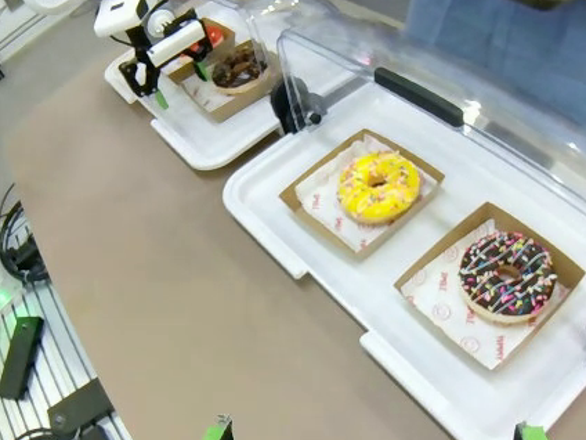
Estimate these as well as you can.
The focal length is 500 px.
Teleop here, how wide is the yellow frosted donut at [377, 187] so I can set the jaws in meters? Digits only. 0.090
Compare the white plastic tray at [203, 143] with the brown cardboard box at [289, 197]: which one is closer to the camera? brown cardboard box
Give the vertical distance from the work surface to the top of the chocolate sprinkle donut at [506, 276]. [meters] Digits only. 0.046
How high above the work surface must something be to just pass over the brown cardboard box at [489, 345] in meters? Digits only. 0.039
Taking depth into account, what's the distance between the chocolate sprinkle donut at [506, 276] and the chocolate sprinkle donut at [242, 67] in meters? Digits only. 0.530
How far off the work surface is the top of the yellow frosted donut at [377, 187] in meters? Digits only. 0.041
